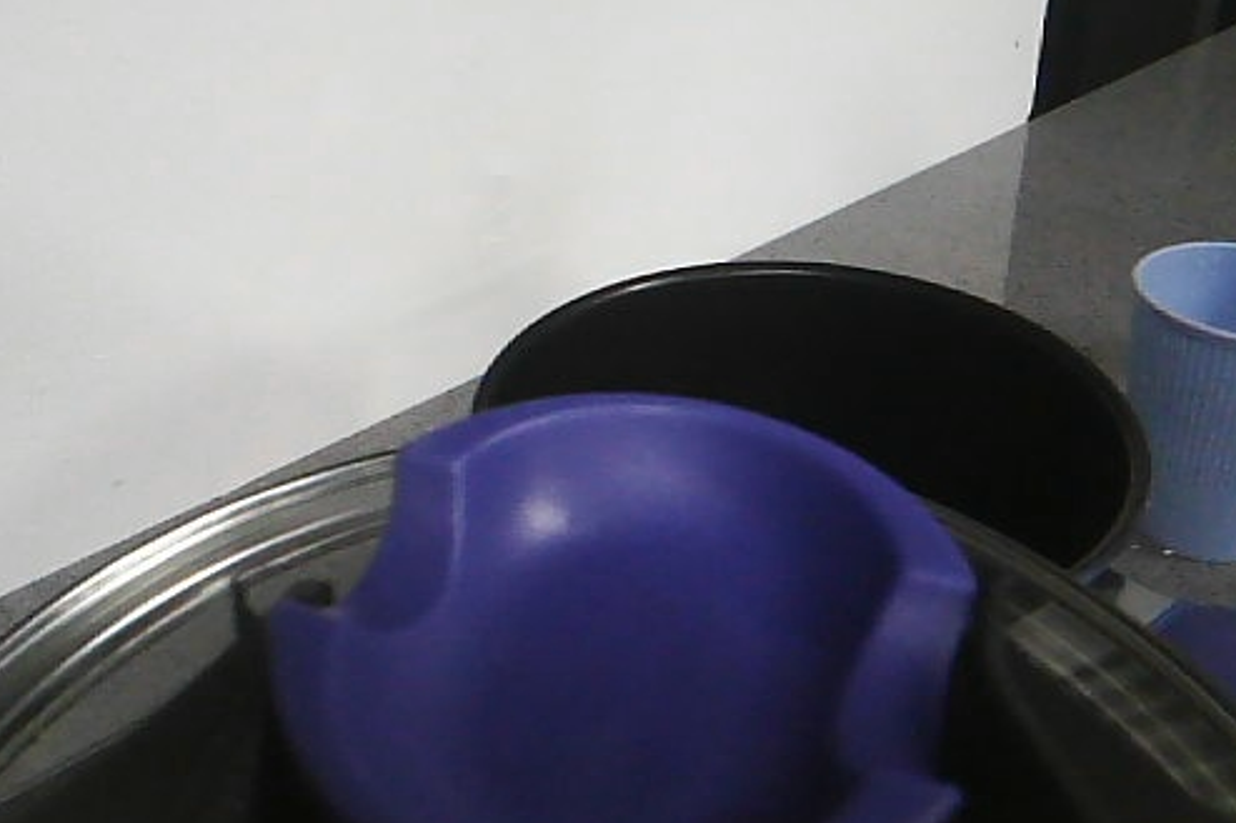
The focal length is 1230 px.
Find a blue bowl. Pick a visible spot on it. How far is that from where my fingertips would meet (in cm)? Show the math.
Where the fingertips would meet: at (627, 676), depth: about 11.6 cm
Blue bowl: at (621, 694), depth: about 10.4 cm
Ahead = object depth - fingertip depth = 10.4 - 11.6 = -1.2 cm
Right of the fingertips: about 0.0 cm
Down from the fingertips: about -0.2 cm
Total distance = sqrt(ahead^2 + right^2 + down^2) = sqrt((-1.2)^2 + 0.0^2 + (-0.2)^2) = 1.2 cm
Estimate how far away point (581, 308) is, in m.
0.377
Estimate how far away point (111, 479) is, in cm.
48.1
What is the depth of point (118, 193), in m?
0.439
